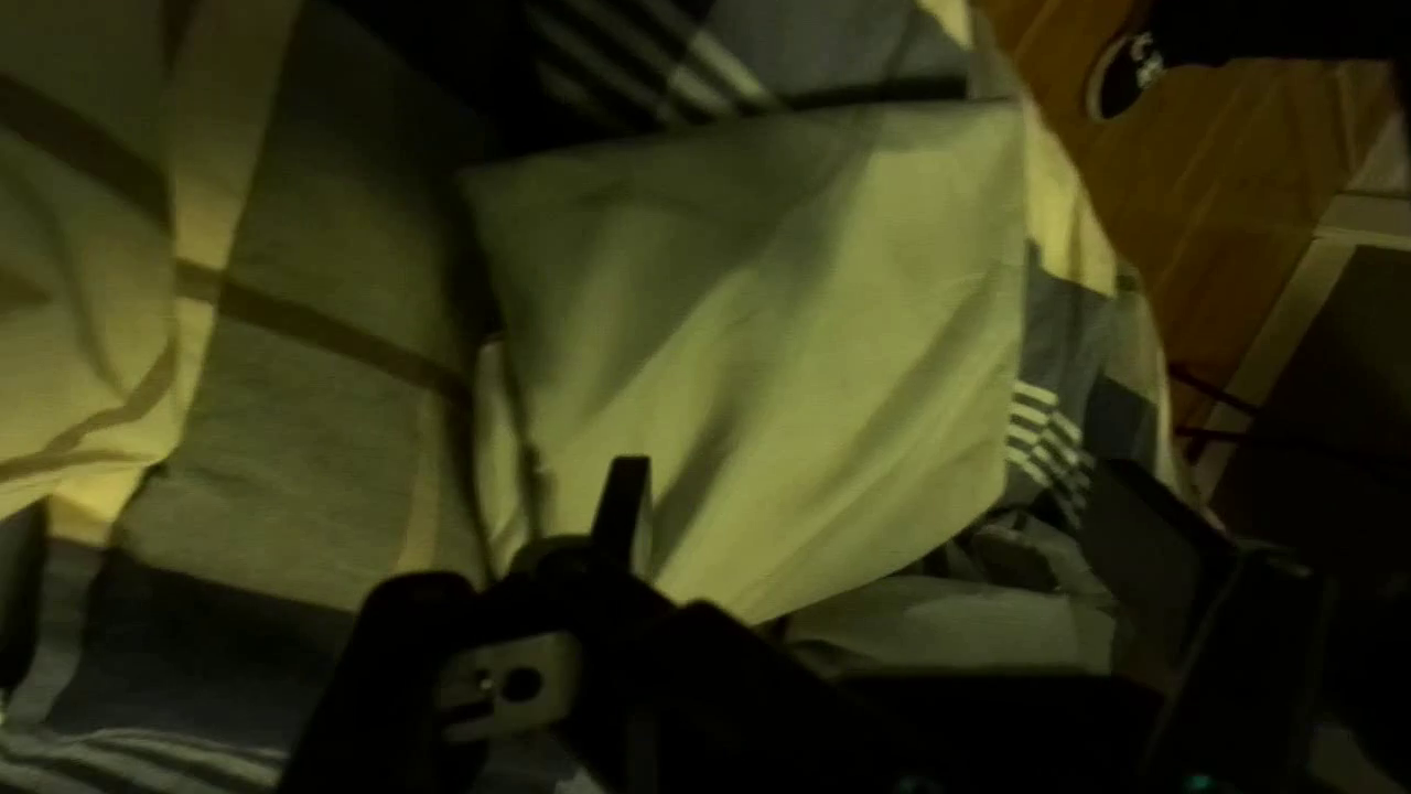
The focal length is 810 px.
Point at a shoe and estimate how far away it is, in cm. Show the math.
Position in the image: (1129, 67)
Endpoints: (1087, 110), (1153, 41)
Span in the image = √((1153 - 1087)² + (110 - 41)²) = 95 px
Actual span ≈ 16.4 cm
Depth = focal length · actual span / span in the image = 810 · 16.4 / 95 = 139.8 cm
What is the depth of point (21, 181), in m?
0.141
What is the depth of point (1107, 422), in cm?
46.3
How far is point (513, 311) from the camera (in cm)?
18.7
